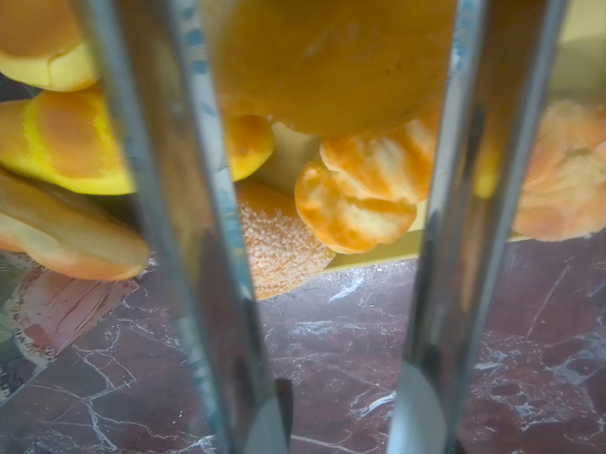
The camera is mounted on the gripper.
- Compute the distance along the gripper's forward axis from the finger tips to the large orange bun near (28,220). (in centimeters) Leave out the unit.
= 5.2
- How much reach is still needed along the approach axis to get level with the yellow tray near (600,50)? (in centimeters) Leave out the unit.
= 9.8
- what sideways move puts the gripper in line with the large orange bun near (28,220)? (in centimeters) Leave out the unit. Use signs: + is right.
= -13.6
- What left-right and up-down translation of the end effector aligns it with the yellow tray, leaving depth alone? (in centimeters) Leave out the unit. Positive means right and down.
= 11.9, -9.2
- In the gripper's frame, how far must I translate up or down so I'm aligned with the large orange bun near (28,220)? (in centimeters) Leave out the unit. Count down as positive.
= -3.0
